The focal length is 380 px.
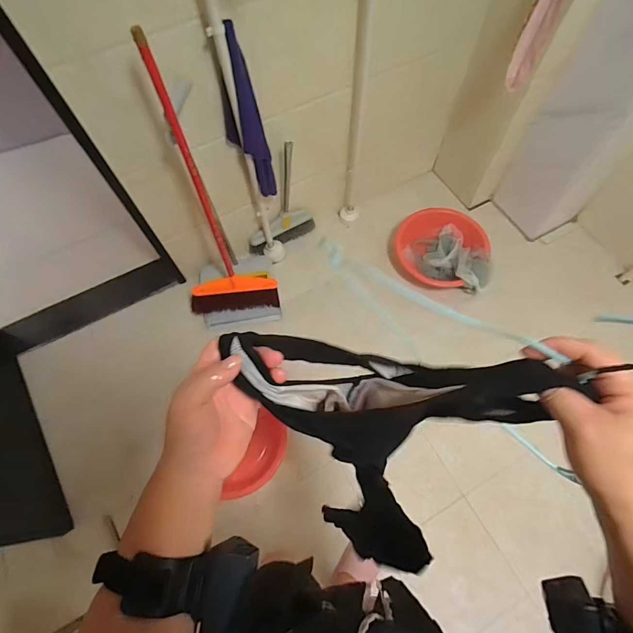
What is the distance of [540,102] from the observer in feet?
4.308

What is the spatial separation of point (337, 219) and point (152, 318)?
2.760 ft

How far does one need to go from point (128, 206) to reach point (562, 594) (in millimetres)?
1216

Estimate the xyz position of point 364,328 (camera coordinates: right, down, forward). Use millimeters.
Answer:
(184, 48, 1476)

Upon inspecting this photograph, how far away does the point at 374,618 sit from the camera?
0.315m

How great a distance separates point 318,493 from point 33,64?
133.0cm

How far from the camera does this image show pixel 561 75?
1231mm

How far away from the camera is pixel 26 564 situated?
1119mm

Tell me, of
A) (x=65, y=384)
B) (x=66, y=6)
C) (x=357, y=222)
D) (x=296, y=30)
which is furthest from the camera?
(x=357, y=222)

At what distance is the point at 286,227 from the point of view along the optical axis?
154.1 cm

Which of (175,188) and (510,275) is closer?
(175,188)

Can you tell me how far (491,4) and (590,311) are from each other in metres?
1.202

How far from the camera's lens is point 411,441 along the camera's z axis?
4.086ft

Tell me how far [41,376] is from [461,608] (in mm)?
1541

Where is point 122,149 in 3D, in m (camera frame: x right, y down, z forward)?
(-0.499, -0.428, 0.983)

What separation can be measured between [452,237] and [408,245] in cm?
17.3

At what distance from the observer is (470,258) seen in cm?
144.7

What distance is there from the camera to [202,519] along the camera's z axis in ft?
0.983

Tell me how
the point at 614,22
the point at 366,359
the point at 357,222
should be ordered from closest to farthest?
1. the point at 366,359
2. the point at 614,22
3. the point at 357,222

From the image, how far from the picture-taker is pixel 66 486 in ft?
4.105

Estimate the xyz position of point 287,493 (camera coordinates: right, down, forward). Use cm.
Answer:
(-9.6, 57.8, 124.9)

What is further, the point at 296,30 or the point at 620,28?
the point at 620,28

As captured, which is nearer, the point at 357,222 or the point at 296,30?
the point at 296,30
